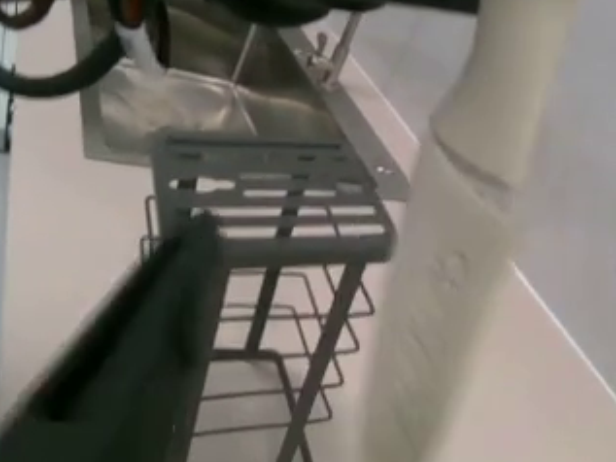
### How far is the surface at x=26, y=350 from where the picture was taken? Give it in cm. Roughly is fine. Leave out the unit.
47

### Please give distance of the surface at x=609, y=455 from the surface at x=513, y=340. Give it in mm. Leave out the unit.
143

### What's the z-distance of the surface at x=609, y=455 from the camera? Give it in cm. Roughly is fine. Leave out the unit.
54

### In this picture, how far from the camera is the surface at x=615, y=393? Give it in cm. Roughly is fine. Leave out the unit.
62

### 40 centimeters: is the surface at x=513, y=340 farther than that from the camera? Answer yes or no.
yes

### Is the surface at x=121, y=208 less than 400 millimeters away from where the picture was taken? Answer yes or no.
no

